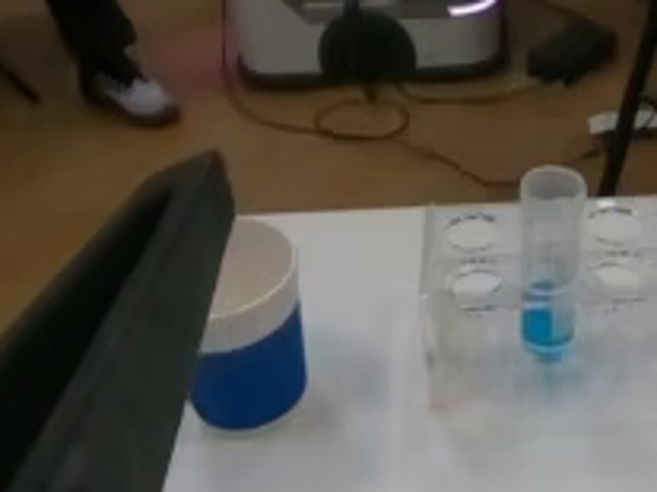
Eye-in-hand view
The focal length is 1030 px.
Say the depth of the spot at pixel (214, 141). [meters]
Approx. 2.160 meters.
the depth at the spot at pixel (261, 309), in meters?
Approx. 0.484 meters.
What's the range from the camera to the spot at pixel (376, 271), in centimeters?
Approx. 62.6 centimeters.
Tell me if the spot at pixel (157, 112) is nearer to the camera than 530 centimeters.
Yes.
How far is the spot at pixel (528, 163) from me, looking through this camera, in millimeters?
Approx. 1947 millimeters.
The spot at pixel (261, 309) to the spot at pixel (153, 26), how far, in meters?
Approx. 2.224 meters.
